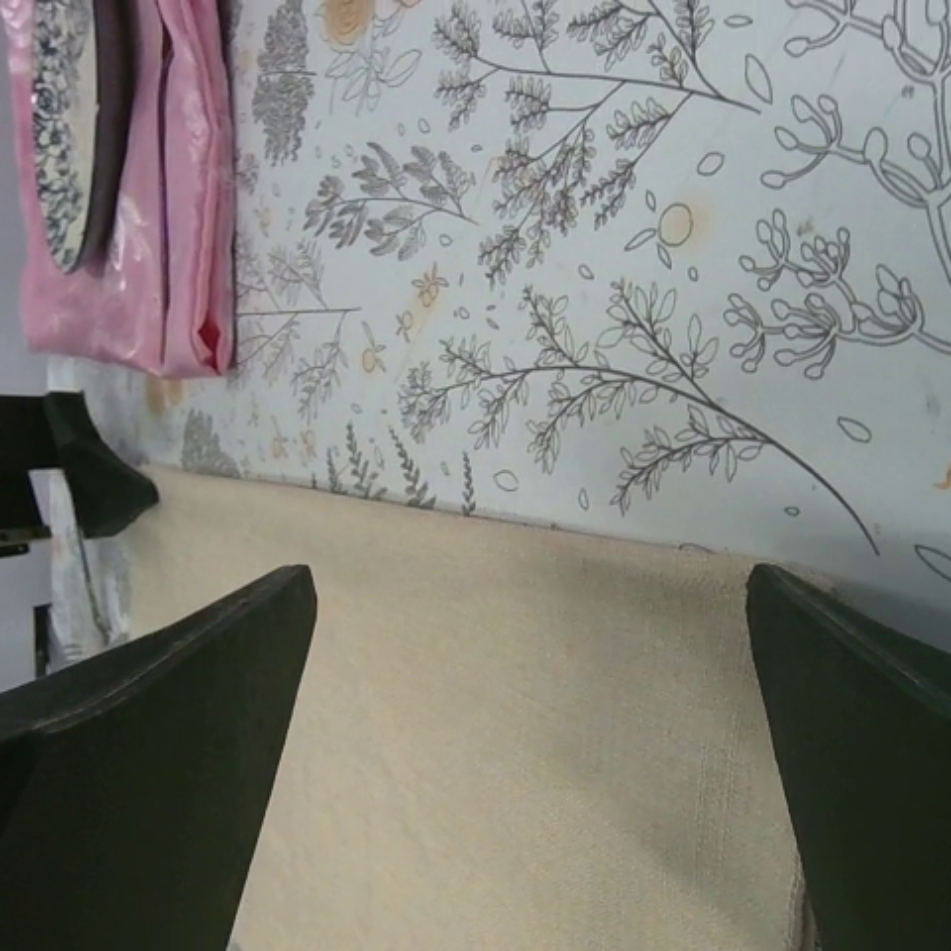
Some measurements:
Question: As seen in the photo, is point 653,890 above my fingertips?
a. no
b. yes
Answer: a

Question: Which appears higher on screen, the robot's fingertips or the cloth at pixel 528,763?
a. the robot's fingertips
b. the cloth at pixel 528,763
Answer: a

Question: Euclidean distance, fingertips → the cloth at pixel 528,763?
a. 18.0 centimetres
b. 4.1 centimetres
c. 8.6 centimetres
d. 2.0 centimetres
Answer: c

